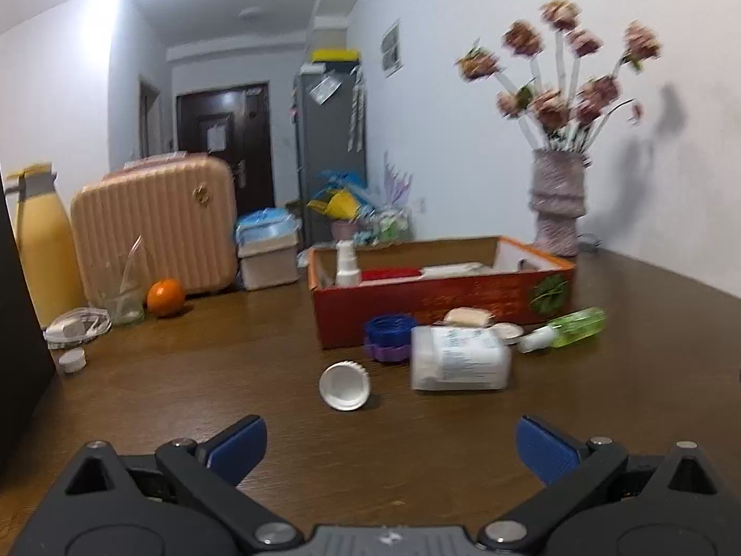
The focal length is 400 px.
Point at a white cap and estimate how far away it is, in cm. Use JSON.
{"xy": [344, 385], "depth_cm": 33.0}
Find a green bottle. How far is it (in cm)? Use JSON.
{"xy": [574, 326], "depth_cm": 41.3}
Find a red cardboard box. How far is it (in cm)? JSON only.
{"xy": [442, 291], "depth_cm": 43.9}
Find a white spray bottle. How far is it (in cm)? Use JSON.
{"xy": [347, 265], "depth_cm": 50.2}
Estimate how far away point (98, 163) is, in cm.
202.2
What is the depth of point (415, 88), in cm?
195.1
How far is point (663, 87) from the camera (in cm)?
61.3
